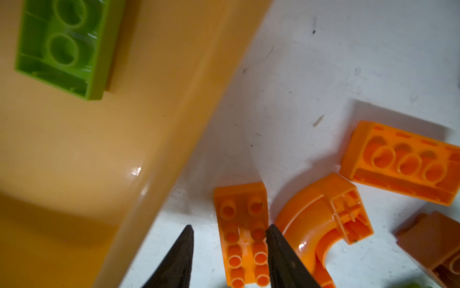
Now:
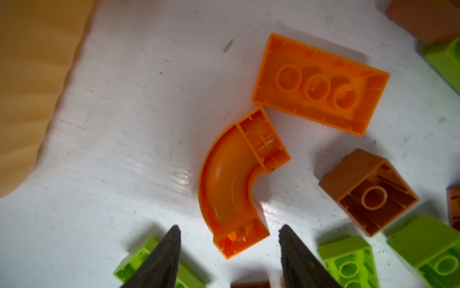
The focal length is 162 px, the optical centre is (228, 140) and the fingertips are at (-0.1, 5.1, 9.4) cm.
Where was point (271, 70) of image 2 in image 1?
[369, 152]
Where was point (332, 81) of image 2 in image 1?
[423, 160]
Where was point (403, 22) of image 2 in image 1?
out of view
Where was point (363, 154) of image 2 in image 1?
[446, 220]
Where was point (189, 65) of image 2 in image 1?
[280, 138]
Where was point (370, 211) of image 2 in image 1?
[454, 275]
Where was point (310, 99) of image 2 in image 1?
[402, 175]
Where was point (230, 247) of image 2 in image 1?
out of view
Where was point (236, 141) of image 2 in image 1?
[322, 210]
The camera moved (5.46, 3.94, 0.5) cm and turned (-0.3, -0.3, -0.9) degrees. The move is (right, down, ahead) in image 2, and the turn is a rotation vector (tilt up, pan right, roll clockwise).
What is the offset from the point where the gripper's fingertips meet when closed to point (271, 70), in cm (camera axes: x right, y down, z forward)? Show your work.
Match in image 1: (369, 152)
Lens distortion: small
Corrected for the turn = (369, 152) rotated by (0.3, 0.3, 0.9) degrees = (370, 153)
Disparity in x = 370 - 271 = 99 px
Pixels from centre = 370 - 228 = 142 px
Depth = (focal length × move right - pixels from centre × move ahead) / disparity = (162 × 5.46 - 142 × 0.5) / 99 = (884.52 - 71) / 99 = 813.52 / 99 = 8.2 cm
Right of the camera ≈ 2.2 cm
Down from the camera ≈ -3.3 cm
Offset = (right, down, depth) - fingertips = (2.2, -3.3, 8.2) - (-0.1, 5.1, 9.4) = (2.3, -8.4, -1.2) cm
If I closed now, would that point be between the fingertips? no
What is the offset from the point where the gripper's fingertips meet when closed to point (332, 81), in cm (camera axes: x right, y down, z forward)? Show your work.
Match in image 1: (423, 160)
Lens distortion: small
Corrected for the turn = (423, 160) rotated by (0.3, 0.3, 0.9) degrees = (425, 162)
Disparity in x = 425 - 332 = 93 px
Pixels from centre = 425 - 228 = 197 px
Depth = (focal length × move right - pixels from centre × move ahead) / disparity = (162 × 5.46 - 197 × 0.5) / 93 = (884.52 - 98.5) / 93 = 786.02 / 93 = 8.5 cm
Right of the camera ≈ 5.4 cm
Down from the camera ≈ -2.8 cm
Offset = (right, down, depth) - fingertips = (5.4, -2.8, 8.5) - (-0.1, 5.1, 9.4) = (5.5, -7.9, -0.9) cm
If I closed now, would that point be between the fingertips? no
